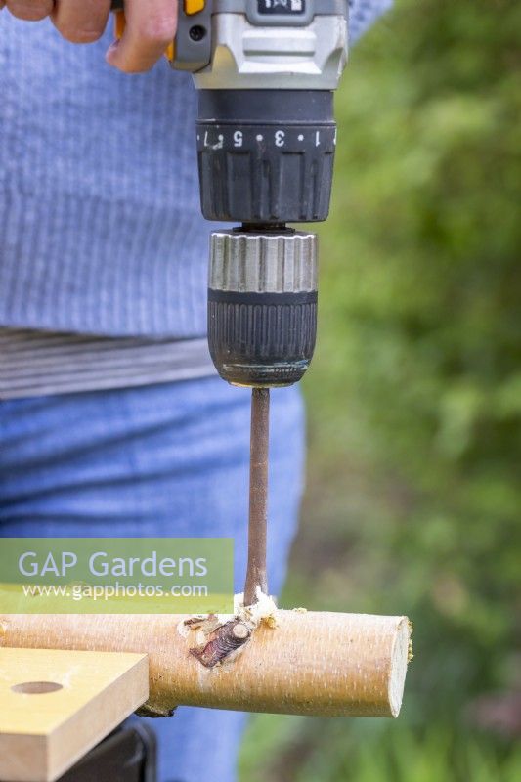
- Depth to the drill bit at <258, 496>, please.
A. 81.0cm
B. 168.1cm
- A. 81.0cm
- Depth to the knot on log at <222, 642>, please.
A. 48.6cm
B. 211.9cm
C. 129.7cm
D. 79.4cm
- D. 79.4cm
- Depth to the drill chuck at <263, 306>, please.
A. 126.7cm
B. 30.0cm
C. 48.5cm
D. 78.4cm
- D. 78.4cm
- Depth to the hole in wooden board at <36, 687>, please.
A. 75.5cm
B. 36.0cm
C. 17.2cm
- A. 75.5cm
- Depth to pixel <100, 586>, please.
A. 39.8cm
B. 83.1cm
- B. 83.1cm
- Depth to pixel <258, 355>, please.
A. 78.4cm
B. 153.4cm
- A. 78.4cm
